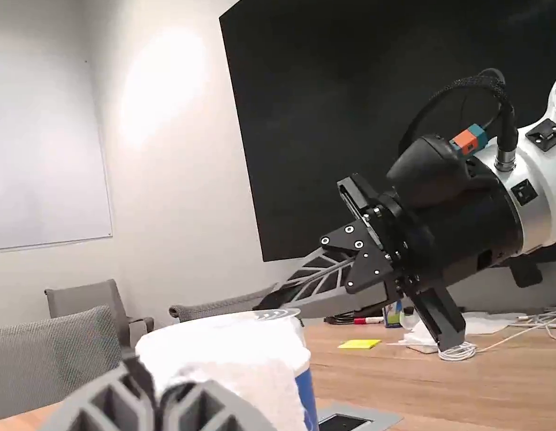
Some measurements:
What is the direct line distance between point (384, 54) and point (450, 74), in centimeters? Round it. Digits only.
20
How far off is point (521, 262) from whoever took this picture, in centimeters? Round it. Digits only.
119
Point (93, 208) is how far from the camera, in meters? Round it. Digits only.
2.82
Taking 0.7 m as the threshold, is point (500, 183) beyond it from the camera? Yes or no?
No.
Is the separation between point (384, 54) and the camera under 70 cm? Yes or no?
No.
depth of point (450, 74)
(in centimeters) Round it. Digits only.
120
